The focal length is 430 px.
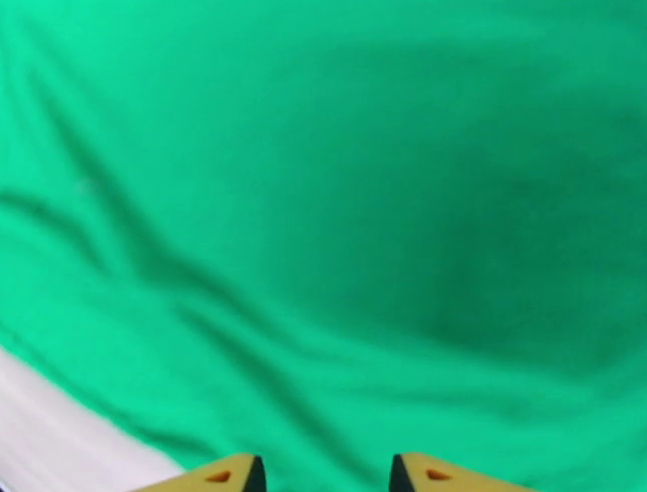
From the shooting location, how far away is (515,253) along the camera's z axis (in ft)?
0.40

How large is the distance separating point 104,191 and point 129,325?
0.188 feet

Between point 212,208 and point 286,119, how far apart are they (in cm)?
4.0

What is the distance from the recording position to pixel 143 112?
0.15m

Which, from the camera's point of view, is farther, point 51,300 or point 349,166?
point 51,300

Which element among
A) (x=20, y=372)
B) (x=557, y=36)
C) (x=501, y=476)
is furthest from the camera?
(x=20, y=372)

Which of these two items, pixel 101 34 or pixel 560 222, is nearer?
pixel 560 222

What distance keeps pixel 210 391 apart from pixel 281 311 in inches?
1.89

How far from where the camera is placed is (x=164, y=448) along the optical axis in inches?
6.61

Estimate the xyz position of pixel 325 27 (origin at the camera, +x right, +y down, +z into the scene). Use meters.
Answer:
(0.000, -0.073, 0.128)

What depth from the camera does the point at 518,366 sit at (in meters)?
0.12

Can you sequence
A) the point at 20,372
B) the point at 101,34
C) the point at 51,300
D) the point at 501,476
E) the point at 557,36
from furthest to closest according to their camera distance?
the point at 20,372 > the point at 51,300 > the point at 101,34 > the point at 501,476 > the point at 557,36

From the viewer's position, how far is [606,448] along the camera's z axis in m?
0.12

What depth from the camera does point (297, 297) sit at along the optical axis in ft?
0.46

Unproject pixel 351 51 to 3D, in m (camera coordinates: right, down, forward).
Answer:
(0.009, -0.063, 0.127)

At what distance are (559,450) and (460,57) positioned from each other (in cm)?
14.2

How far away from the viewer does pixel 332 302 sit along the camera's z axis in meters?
0.14

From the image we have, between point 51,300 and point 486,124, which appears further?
point 51,300

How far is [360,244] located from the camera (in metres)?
0.13

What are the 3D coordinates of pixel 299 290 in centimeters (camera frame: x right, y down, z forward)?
(-0.8, 1.5, 14.1)

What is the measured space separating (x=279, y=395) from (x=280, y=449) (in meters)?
0.03

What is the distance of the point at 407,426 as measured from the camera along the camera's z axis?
137 millimetres

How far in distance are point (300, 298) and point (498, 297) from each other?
6.5 cm
